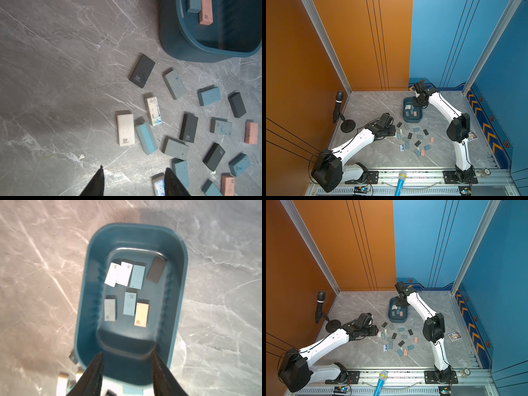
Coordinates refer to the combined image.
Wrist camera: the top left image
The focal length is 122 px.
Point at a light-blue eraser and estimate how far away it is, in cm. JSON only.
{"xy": [146, 139], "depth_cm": 18.6}
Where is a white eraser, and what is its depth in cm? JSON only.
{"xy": [125, 130], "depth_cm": 18.1}
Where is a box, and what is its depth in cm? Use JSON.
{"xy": [191, 50], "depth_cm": 16.8}
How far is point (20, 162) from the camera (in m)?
0.152
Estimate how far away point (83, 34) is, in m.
0.175
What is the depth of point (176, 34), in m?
0.162
